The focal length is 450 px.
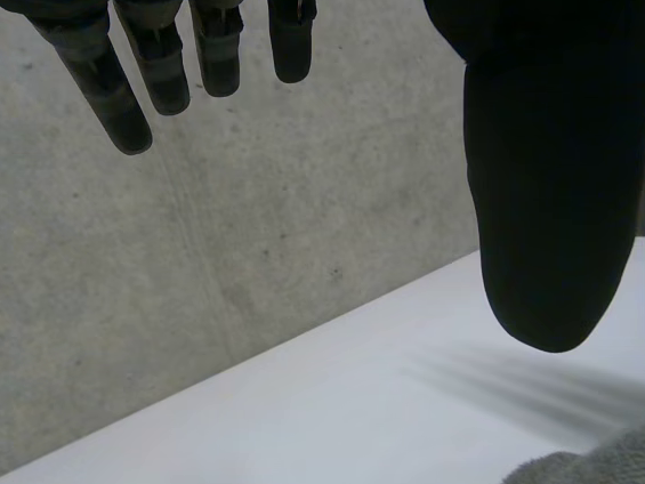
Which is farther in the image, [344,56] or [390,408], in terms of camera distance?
[344,56]

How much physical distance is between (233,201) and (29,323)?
0.325 m

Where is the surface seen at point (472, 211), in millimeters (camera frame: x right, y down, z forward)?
(311, -63, 947)

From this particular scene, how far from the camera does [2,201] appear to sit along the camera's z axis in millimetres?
551

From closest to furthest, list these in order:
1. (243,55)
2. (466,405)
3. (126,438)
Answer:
1. (466,405)
2. (126,438)
3. (243,55)

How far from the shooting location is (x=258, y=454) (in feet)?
1.524

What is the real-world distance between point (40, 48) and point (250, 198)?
1.116 ft

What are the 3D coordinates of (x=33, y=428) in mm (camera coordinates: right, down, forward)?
(-384, 248, 573)

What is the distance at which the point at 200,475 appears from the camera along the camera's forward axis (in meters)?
0.455

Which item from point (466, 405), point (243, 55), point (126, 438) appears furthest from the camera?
point (243, 55)

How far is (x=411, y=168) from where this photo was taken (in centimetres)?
86.0

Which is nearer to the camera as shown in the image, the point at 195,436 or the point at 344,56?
the point at 195,436

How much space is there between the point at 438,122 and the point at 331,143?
0.819 ft

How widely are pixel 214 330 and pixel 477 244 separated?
1.898 ft

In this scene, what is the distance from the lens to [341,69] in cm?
78.1

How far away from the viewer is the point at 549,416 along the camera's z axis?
42.2cm

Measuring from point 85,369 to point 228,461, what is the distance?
272mm

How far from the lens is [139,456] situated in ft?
1.694

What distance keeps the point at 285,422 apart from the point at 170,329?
247 millimetres

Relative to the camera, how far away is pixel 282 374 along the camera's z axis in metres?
0.625

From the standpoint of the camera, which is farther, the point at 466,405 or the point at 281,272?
the point at 281,272

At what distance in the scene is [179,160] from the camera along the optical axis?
65.5 centimetres

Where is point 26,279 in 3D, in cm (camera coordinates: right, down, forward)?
(-38.5, 4.8, 56.5)
